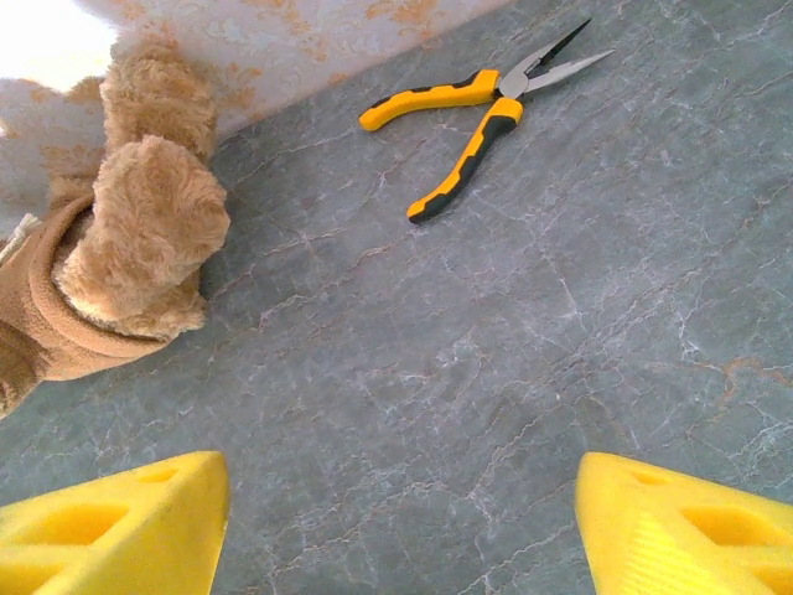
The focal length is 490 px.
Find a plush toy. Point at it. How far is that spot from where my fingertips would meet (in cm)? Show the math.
Where the fingertips would meet: pixel (403, 475), depth ≈ 9.3 cm
Plush toy: pixel (100, 275), depth ≈ 26.5 cm
Ahead = object depth - fingertip depth = 26.5 - 9.3 = 17.2 cm
Right of the fingertips ≈ -16.6 cm
Down from the fingertips ≈ -4.5 cm
Distance = √(ahead² + right² + down²) = √(17.2² + (-16.6)² + (-4.5)²) = 24.3 cm
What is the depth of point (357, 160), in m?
0.338
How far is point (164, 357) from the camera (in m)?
0.365
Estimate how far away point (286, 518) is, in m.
0.312
